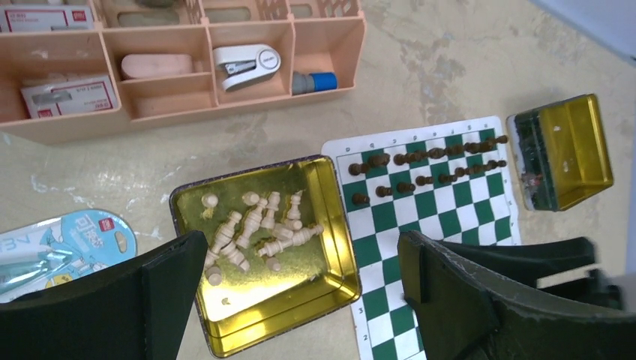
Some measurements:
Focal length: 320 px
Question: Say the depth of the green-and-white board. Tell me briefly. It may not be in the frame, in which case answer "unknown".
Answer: In camera coordinates, the green-and-white board has a depth of 48.0 cm.

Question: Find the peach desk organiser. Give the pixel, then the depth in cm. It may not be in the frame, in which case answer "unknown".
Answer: (180, 90), 31.9 cm

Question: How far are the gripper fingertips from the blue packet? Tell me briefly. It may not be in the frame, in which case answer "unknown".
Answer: The gap from the gripper tips to the blue packet is around 28.1 cm.

